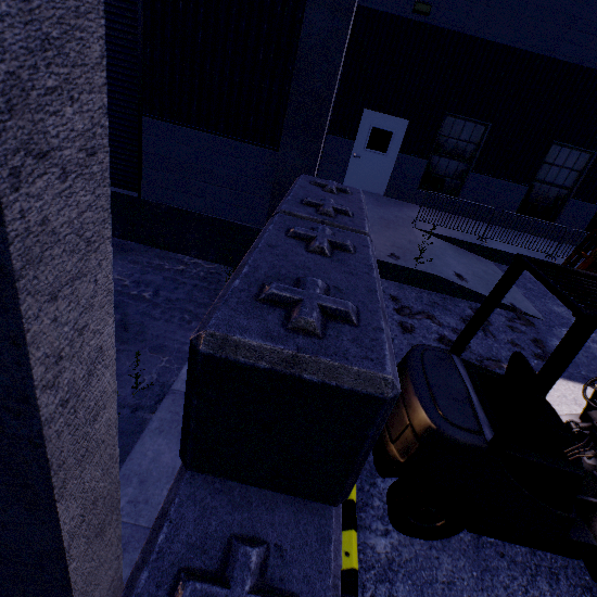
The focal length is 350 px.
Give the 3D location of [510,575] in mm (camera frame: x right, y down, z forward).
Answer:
(1676, 2170, 2818)

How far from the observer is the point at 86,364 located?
0.84 m

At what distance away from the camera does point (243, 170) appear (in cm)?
627

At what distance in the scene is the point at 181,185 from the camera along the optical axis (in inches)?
258

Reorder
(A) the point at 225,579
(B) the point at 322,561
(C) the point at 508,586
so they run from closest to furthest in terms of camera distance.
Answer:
(A) the point at 225,579 → (B) the point at 322,561 → (C) the point at 508,586

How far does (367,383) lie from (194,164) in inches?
235

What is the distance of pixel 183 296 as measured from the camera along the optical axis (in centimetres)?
649

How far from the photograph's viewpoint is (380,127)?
10.9 metres

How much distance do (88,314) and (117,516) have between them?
97cm

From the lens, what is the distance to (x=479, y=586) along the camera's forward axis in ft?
8.89

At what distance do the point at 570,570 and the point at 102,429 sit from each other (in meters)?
3.89

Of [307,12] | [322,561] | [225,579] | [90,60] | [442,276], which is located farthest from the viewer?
[442,276]

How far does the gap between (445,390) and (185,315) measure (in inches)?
178

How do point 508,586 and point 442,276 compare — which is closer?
point 508,586

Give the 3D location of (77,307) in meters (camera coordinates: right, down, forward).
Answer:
(-0.46, 0.02, 0.74)

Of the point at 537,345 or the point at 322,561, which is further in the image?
the point at 537,345

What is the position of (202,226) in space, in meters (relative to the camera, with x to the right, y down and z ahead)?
(-1.91, -1.47, 6.93)

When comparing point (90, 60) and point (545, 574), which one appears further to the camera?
point (545, 574)

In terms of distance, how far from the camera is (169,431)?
131 inches

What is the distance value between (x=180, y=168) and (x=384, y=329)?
583cm

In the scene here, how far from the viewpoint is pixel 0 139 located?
1.53ft

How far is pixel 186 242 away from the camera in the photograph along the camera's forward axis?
282 inches

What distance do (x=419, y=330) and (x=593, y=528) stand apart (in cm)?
316
